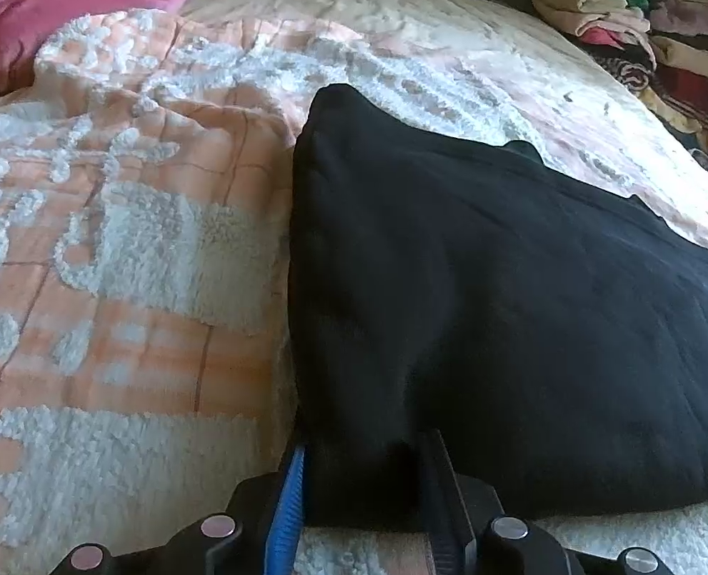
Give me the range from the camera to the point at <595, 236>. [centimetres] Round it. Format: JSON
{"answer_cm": 23}
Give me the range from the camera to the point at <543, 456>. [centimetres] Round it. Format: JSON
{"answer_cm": 12}
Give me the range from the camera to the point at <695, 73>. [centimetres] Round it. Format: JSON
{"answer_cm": 117}
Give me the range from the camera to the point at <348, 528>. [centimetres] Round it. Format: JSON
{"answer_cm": 12}
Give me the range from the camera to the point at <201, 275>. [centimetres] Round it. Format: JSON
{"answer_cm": 17}
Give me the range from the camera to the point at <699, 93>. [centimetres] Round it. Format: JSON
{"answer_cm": 121}
